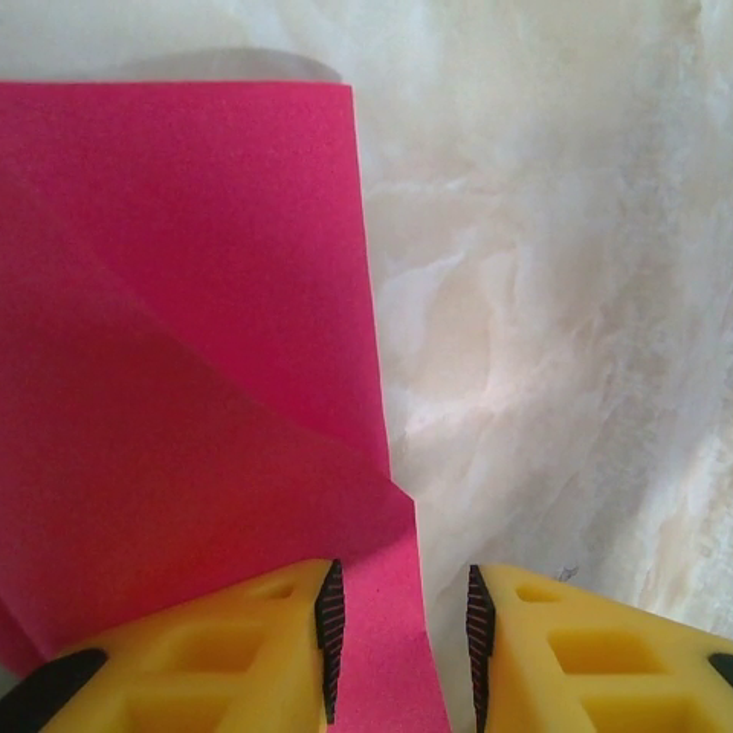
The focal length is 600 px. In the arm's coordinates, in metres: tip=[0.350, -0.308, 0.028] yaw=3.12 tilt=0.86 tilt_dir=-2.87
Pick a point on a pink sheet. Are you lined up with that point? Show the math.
Pink sheet: pixel (154, 420)
Where the gripper would land if lowered vertically: (367, 570)
Offset right in the picture ≈ -0.032 m
Offset up in the picture ≈ 0.032 m
Picture right, in the arm's axes = (cos(yaw), sin(yaw)) = (cos(3.12), sin(3.12)) = (-1.000, 0.022)
Picture up, in the arm's axes = (-sin(yaw), cos(yaw)) = (-0.022, -1.000)
Move = offset right × picture right + offset up × picture up = -0.032 × (-1.000, 0.022) + 0.032 × (-0.022, -1.000) = (0.031, -0.033) m
Goal = tip + move = (0.350, -0.308) + (0.031, -0.033) = (0.381, -0.341) m
Length of the move = √(0.031² + (-0.033)²) = 0.045 m
Lined up (within 0.02 m)? 0.045 ≥ 0.02, so no
